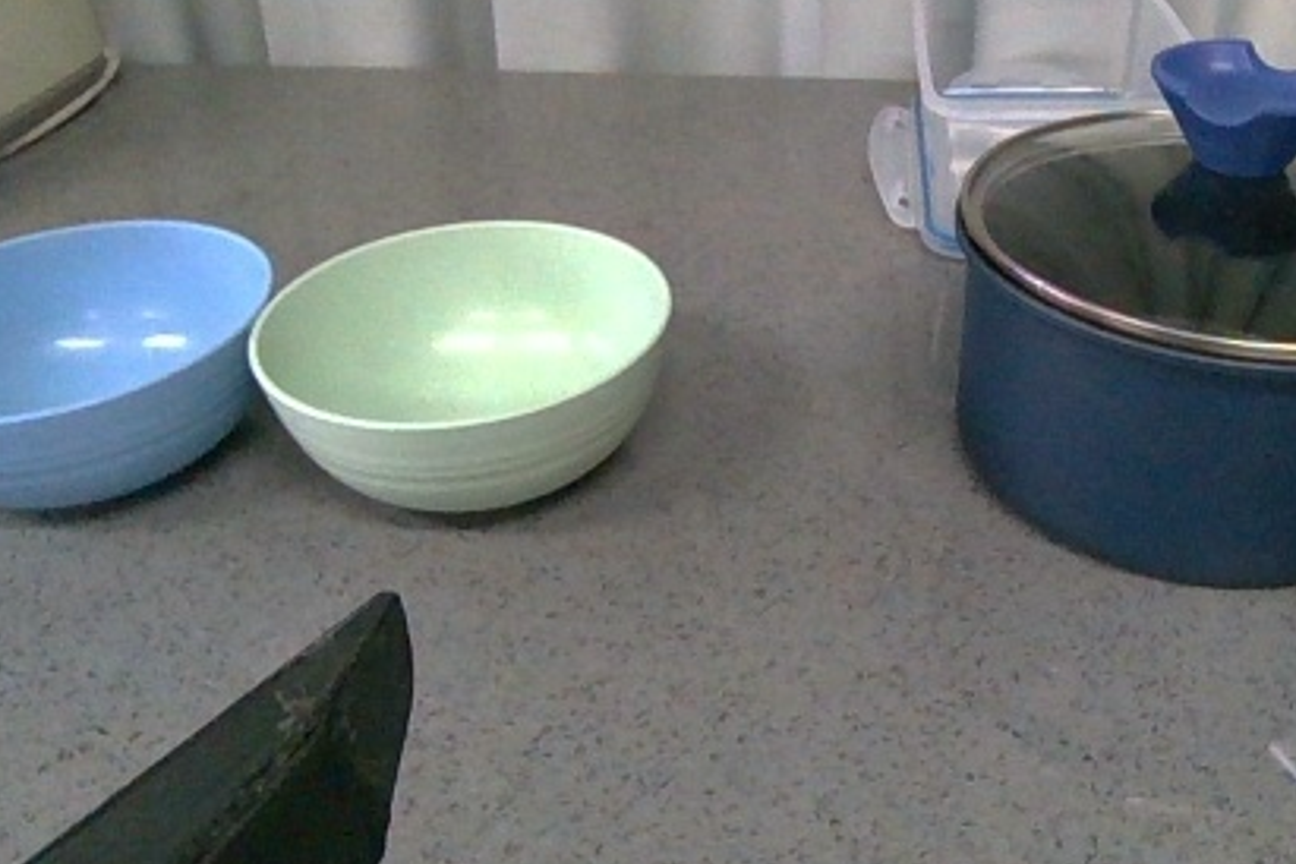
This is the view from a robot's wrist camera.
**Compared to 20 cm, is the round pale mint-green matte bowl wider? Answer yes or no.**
no

